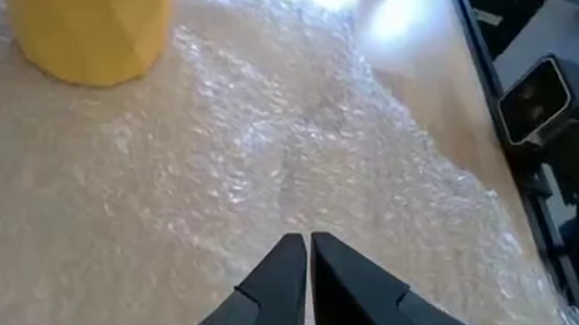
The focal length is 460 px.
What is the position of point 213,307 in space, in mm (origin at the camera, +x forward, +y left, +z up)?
(170, 29, -55)

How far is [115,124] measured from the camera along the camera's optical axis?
0.690 feet

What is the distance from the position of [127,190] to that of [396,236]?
0.126 m

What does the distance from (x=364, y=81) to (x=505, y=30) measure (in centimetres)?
50.5

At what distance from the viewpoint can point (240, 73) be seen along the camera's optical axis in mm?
264

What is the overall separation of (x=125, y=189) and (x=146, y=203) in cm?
1.1

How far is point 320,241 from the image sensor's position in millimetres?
98

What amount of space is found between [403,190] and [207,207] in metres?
0.105

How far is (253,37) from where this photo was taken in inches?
11.42

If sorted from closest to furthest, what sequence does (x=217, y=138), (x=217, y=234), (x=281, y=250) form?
1. (x=281, y=250)
2. (x=217, y=234)
3. (x=217, y=138)

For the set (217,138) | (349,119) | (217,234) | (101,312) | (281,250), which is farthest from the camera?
(349,119)

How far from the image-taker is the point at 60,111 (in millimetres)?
205

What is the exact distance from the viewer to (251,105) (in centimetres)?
24.9

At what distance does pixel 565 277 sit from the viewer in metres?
0.241

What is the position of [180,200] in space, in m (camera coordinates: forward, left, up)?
(0.195, 0.047, -0.017)

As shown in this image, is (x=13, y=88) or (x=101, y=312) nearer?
(x=101, y=312)

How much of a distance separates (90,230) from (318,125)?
13.4cm

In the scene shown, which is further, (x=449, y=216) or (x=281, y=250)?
(x=449, y=216)

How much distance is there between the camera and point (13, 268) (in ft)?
0.504

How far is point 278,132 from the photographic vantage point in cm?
24.2

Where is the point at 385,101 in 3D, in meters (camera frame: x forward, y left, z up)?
(0.291, -0.058, 0.038)

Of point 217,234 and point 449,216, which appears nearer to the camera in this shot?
point 217,234
